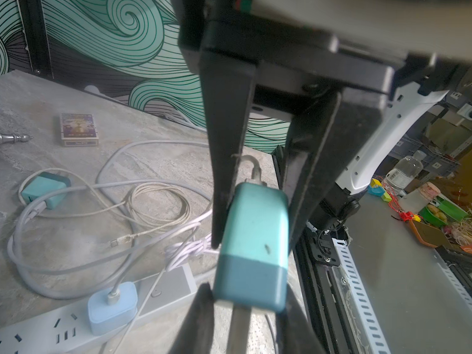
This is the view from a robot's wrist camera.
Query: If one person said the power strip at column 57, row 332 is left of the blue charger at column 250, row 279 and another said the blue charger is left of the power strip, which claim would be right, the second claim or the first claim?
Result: The first claim
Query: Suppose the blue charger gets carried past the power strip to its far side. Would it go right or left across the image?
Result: Left
